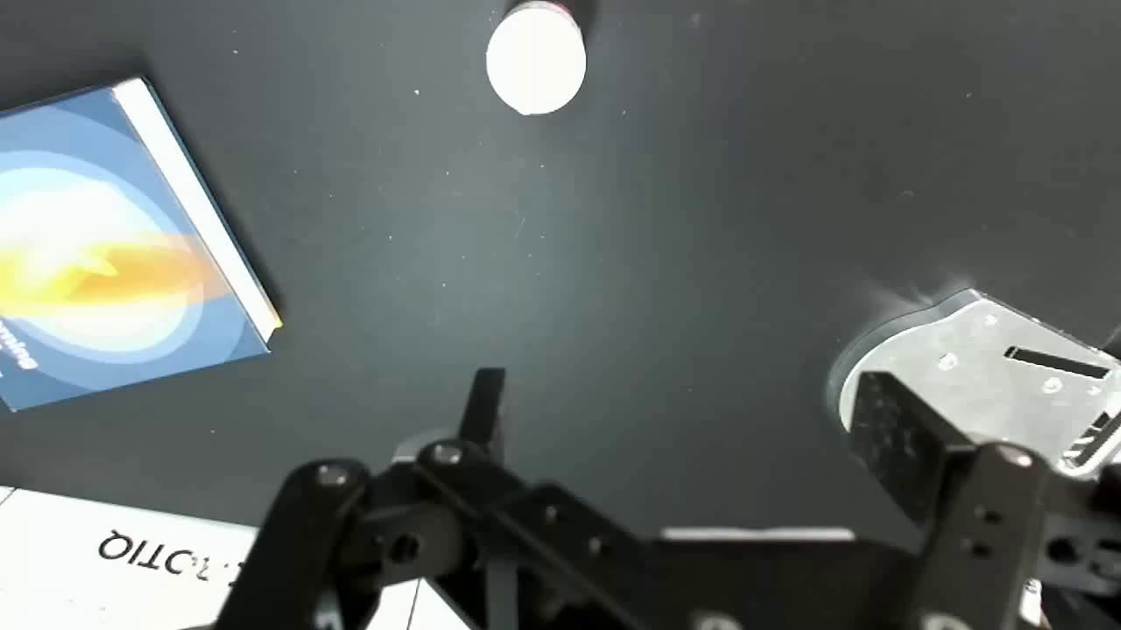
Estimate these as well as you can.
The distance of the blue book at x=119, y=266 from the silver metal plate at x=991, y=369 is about 70 centimetres.
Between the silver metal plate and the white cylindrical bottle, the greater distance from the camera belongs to the silver metal plate.
